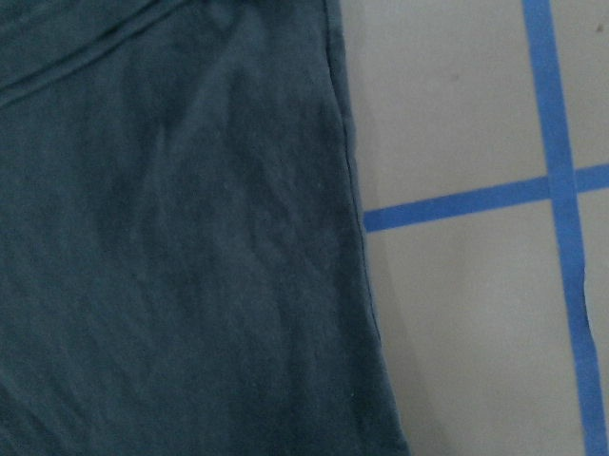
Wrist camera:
[request] Who is nearer to the camera, pixel x=124, y=173 or pixel x=535, y=24?
[reply] pixel x=535, y=24
[request] Tell me how far into the scene pixel x=400, y=85 sits, measured from the camera. I need it in inches. A rough figure will do. Write numbers in words.
[reply] seven inches
[request] Is pixel x=371, y=117 less than 10 inches from the camera? Yes or no?
[reply] yes
[request] How far is it from pixel x=535, y=24 over to pixel x=481, y=220? I need it in inches. A rough figure will do. Write numbers in words.
[reply] three inches
[request] How much distance separates the camera from pixel x=481, y=220? I need it in inches. A rough figure will do. Write numbers in words.
[reply] seven inches
[request] Please report the distance between the lens and pixel x=412, y=428. I need it in inches. A rough figure will do. Write numbers in words.
[reply] eight inches
[request] What's the camera depth reading for pixel x=289, y=314? I need it in inches. A rough figure will do. Write numbers in words.
[reply] eight inches
[request] Taking depth into account, what's the distance between pixel x=400, y=85 and pixel x=124, y=173? I need it in inches. A rough figure will do. Write numbers in words.
[reply] five inches
